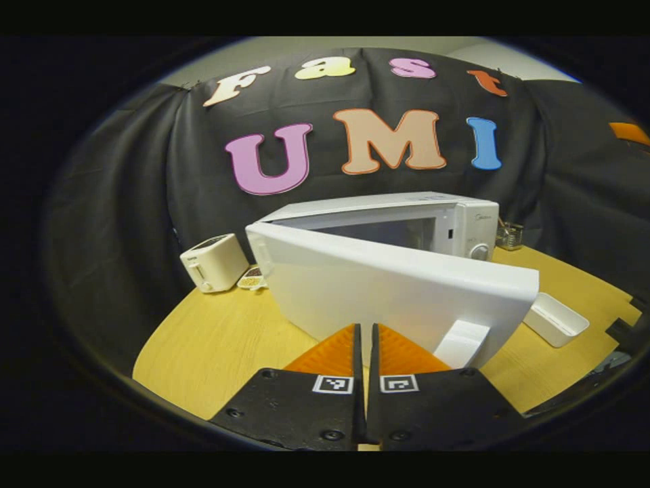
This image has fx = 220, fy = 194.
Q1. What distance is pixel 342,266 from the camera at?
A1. Its depth is about 16.6 cm.

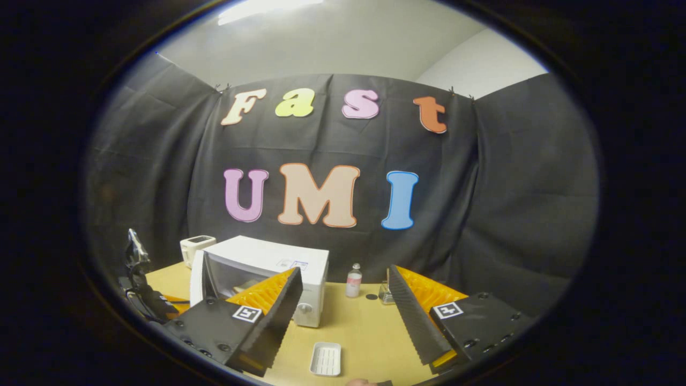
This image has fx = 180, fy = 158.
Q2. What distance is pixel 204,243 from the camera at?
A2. Its depth is about 62.9 cm.

